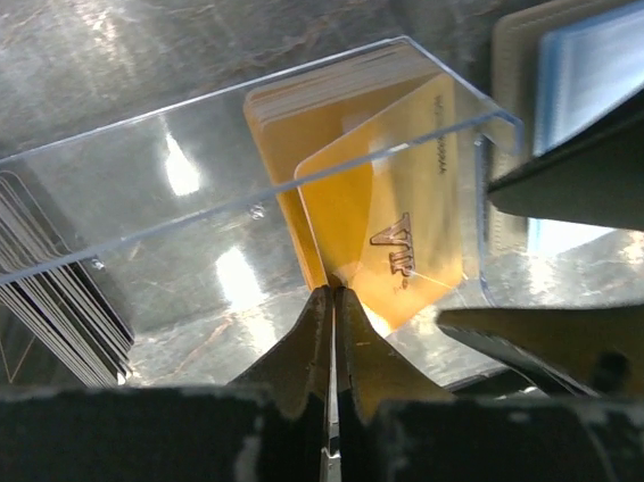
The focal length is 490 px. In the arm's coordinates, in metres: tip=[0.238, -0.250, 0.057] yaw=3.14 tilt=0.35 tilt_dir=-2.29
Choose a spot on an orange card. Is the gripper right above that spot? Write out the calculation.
Orange card: pixel (398, 248)
Going straight down, the gripper lands at: (305, 212)
Gap right in the picture ≈ 0.020 m
Gap up in the picture ≈ 0.014 m (measured parallel to the ground, though from here the point appears below the landing spot)
Picture right, in the arm's axes = (cos(yaw), sin(yaw)) = (cos(3.14), sin(3.14)) = (-1.000, 0.002)
Picture up, in the arm's axes = (-sin(yaw), cos(yaw)) = (-0.002, -1.000)
Move = gap right × picture right + gap up × picture up = 0.020 × (-1.000, 0.002) + 0.014 × (-0.002, -1.000) = (-0.020, -0.014) m
New position = tip + move = (0.238, -0.250) + (-0.020, -0.014) = (0.218, -0.264) m
Length of the move = √((-0.020)² + (-0.014)²) = 0.024 m
Lined up (within 0.02 m)? 0.024 ≥ 0.02, so no
